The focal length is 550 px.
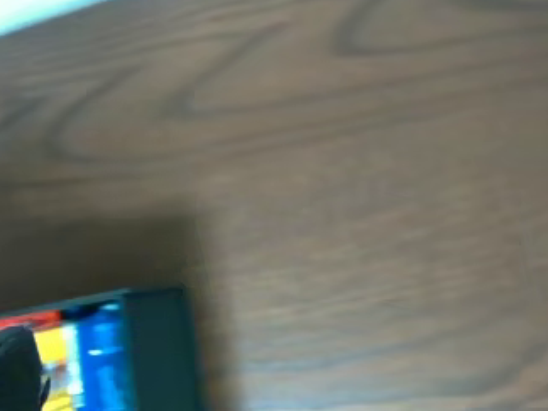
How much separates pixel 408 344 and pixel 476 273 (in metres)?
0.062

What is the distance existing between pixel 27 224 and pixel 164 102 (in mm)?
143

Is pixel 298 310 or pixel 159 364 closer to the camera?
pixel 159 364

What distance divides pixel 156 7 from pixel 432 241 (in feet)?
0.891

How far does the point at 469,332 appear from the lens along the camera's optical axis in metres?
0.339

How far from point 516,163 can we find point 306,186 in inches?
5.38

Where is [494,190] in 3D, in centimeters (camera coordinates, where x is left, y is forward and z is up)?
(-14.0, 34.2, 1.0)

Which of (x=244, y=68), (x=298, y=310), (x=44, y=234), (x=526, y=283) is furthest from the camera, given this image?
(x=44, y=234)

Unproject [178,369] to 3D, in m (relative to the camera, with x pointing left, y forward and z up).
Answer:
(0.061, 0.363, -0.105)

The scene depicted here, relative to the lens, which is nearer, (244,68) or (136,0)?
(244,68)

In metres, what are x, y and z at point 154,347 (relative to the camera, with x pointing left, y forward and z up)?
(0.071, 0.338, -0.085)

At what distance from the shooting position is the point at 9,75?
45.2cm

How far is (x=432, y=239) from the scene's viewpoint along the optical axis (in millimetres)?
350

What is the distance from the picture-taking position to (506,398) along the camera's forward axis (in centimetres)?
33.0

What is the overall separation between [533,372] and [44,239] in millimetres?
352

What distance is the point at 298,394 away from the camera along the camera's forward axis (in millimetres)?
364

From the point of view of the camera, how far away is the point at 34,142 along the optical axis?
0.438 m

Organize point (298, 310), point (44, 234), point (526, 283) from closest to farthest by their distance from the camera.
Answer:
1. point (526, 283)
2. point (298, 310)
3. point (44, 234)

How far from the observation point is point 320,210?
0.372 meters

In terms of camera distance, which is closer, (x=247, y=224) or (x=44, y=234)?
(x=247, y=224)

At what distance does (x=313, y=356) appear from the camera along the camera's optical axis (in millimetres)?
364

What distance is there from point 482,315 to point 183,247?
205 mm

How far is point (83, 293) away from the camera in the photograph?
16.25 inches
